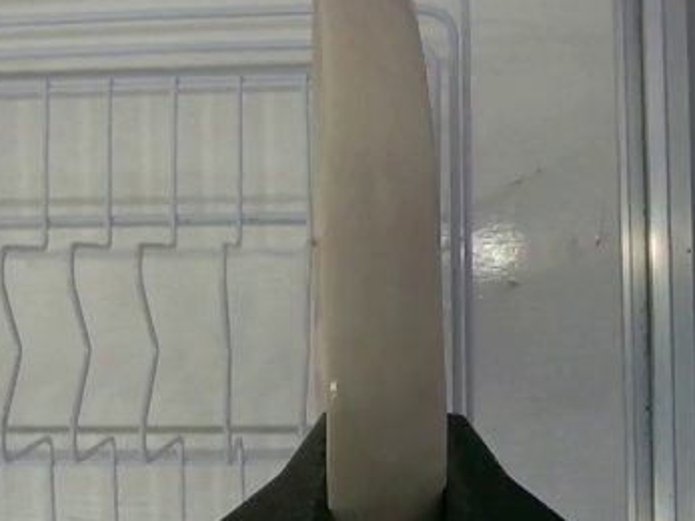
Looking through the camera, point (x=191, y=345) is about 37.7 cm away.
In camera coordinates, point (x=545, y=383) has a depth of 35.8 cm.
Seen from the camera, point (x=633, y=265) lies at a depth of 36.4 cm.
The camera sees point (x=155, y=313) at a depth of 38.0 cm.
